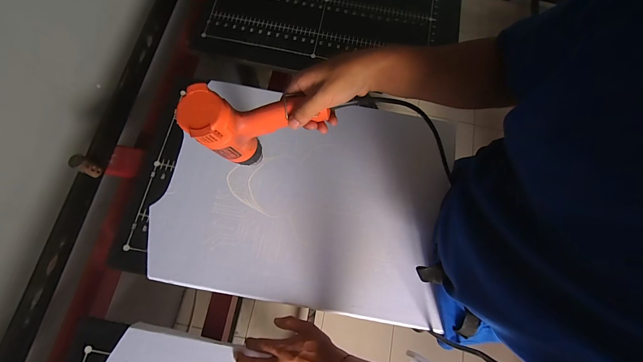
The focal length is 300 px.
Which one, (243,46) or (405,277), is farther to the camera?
(243,46)

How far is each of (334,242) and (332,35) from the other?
0.47 metres

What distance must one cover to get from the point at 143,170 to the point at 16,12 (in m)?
0.36

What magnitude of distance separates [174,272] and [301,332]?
0.789ft

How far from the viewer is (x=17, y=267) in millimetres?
553

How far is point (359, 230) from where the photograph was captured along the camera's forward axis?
55.8cm

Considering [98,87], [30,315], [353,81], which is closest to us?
[353,81]

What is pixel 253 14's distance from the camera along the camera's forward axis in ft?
2.36

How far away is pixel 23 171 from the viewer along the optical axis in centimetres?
57.2

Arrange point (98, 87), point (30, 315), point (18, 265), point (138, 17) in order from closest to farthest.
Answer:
point (30, 315)
point (18, 265)
point (98, 87)
point (138, 17)

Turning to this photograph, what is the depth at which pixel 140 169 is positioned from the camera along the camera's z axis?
0.59m

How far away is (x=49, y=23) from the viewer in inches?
22.91

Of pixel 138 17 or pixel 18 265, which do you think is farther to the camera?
pixel 138 17

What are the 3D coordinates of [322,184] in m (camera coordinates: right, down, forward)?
(0.001, 0.007, 0.582)

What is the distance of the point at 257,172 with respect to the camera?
570 mm

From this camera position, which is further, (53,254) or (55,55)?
(55,55)

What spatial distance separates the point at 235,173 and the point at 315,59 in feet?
1.05

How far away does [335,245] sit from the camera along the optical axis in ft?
1.81

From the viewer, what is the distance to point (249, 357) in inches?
18.16

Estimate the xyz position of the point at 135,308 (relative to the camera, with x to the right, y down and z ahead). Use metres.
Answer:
(-0.727, 0.500, 1.162)

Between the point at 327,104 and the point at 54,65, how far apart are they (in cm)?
59.2

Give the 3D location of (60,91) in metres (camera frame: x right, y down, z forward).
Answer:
(-0.520, -0.177, 0.590)

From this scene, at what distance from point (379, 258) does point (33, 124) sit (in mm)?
708
